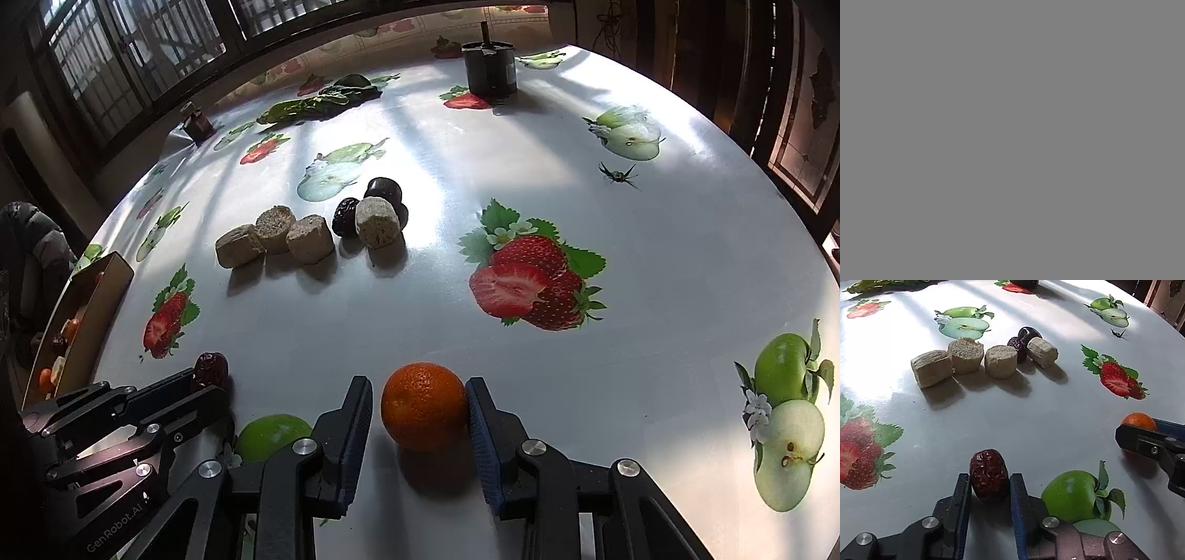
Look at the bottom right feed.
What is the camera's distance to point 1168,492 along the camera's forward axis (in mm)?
147

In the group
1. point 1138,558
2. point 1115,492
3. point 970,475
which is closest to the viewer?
point 1138,558

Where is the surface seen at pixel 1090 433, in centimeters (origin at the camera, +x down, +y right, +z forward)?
(1.1, 6.3, 17.1)

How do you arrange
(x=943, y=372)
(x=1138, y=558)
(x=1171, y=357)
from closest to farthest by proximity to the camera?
(x=1138, y=558) → (x=943, y=372) → (x=1171, y=357)

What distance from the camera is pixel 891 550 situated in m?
0.06

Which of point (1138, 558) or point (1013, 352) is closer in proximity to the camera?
point (1138, 558)

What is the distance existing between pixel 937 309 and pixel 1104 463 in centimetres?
27.1

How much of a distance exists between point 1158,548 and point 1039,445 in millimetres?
127

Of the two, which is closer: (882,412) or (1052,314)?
(882,412)

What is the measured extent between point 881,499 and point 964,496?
61 millimetres

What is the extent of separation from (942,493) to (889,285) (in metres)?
0.39

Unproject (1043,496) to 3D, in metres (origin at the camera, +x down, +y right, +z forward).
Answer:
(0.049, 0.021, 0.133)

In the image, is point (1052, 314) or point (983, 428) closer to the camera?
point (983, 428)

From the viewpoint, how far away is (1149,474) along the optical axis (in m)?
0.15

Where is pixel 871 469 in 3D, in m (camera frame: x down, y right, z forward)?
(0.033, -0.093, 0.122)

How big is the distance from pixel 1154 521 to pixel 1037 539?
0.12m

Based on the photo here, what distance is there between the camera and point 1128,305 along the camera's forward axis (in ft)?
1.07

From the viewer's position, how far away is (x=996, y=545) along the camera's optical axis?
0.363 feet

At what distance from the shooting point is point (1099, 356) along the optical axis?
9.61 inches

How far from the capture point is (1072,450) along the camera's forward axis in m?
0.16

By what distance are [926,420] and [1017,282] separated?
1.103 feet

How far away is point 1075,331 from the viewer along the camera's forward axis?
0.27 m

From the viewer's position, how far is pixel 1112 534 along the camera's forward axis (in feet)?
0.23
